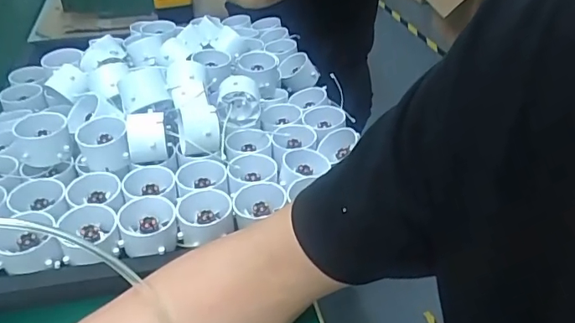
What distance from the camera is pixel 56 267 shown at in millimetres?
425

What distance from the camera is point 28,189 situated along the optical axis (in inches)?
18.70

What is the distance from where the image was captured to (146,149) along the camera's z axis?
1.636ft

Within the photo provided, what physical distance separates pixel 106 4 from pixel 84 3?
1.64 inches

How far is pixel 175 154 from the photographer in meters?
0.511

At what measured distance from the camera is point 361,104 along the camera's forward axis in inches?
44.06

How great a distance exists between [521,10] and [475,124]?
62 millimetres

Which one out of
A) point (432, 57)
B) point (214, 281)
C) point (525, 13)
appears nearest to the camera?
point (525, 13)

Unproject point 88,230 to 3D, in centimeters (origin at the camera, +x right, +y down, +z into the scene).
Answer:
(-17.3, 6.0, 43.7)

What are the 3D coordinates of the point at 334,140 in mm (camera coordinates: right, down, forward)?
(51, -23, 550)

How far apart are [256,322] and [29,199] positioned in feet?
0.843

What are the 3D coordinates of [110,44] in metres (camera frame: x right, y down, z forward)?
(-0.231, -0.153, 0.654)

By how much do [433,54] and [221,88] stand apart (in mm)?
2220

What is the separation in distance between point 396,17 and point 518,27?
2.267m

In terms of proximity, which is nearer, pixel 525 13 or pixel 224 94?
pixel 525 13

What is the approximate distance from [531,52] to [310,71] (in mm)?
448

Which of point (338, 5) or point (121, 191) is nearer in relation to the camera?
point (121, 191)

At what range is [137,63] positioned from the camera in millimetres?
643

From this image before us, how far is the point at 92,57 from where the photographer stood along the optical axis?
0.611 metres

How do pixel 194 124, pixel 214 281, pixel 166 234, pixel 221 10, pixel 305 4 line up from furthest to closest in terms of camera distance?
pixel 221 10, pixel 305 4, pixel 194 124, pixel 166 234, pixel 214 281

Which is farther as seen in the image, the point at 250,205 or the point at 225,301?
the point at 250,205

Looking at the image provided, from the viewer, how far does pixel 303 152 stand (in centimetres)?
52.5

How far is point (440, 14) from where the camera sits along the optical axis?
254.4 cm
